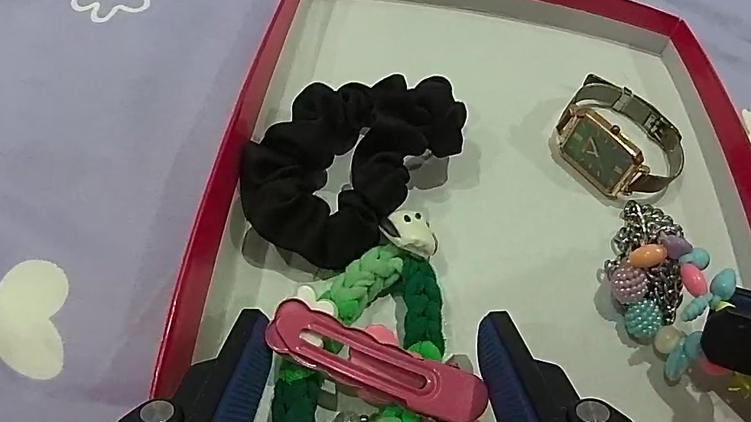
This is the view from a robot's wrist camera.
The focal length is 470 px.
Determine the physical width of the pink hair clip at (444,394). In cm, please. About 1.3 cm.
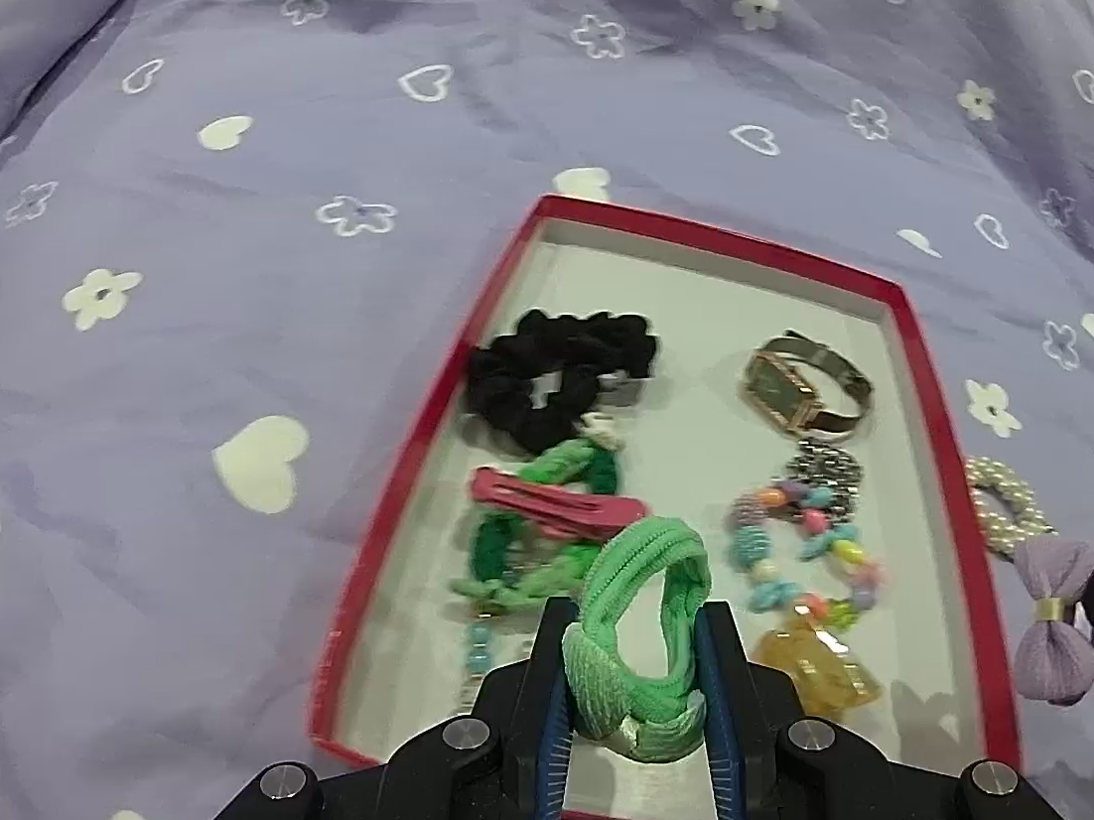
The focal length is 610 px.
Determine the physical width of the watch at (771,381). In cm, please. About 5.6 cm.
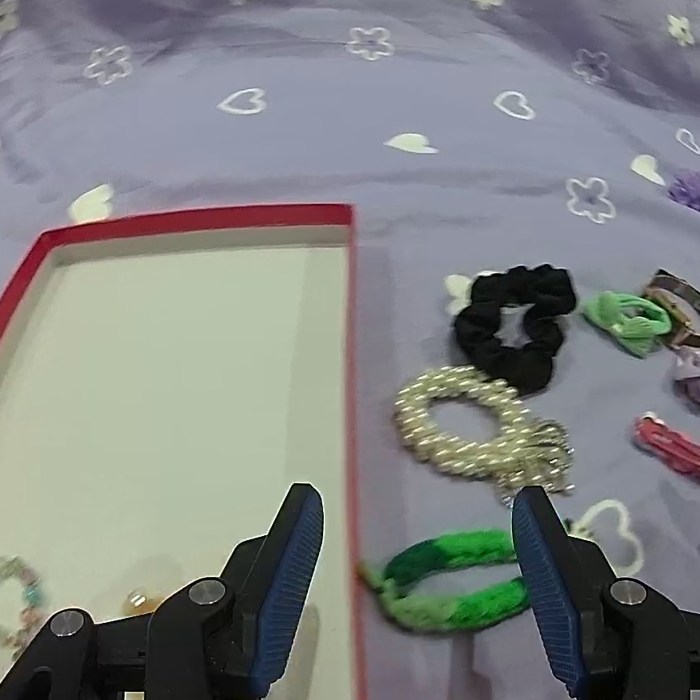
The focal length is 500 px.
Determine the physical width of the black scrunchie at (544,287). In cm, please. About 5.1 cm.
